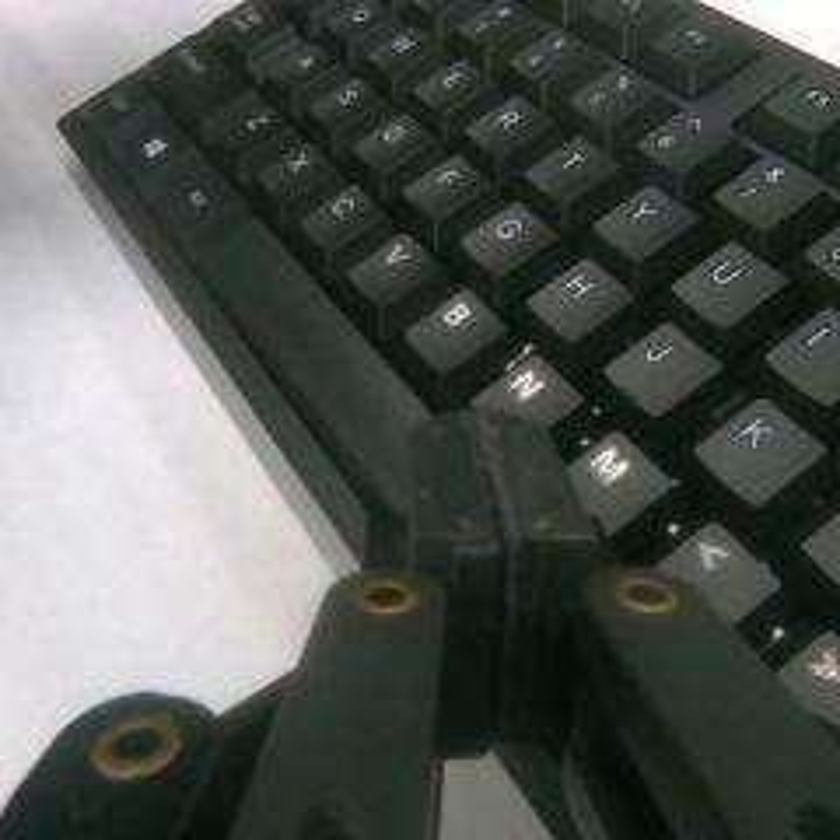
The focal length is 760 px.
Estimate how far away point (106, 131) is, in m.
0.184
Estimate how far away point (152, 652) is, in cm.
13.2
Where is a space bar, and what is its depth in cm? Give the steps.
Location: (358, 407)
Edges: (282, 391), (358, 334)
Apparent size = √((358 − 282)² + (391 − 334)²) = 95 px
Real size ≈ 1.7 cm
Depth = focal length × real size / apparent size = 760 × 1.7 / 95 = 13.6 cm
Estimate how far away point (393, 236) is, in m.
0.147
